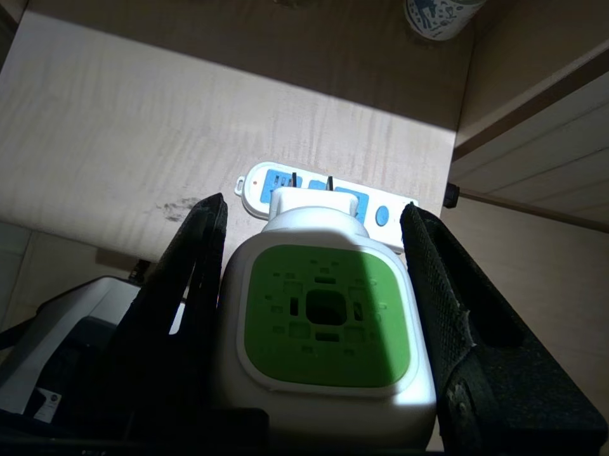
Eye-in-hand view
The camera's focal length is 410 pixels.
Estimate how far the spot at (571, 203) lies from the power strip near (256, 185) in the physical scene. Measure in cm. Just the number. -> 109.1
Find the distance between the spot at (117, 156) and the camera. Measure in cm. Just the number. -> 39.8
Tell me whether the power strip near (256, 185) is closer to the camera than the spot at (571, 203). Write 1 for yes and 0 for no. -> 1
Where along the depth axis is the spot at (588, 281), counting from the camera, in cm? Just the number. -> 129.2
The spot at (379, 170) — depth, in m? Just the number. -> 0.427
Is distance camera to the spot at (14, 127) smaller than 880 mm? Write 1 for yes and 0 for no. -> 1
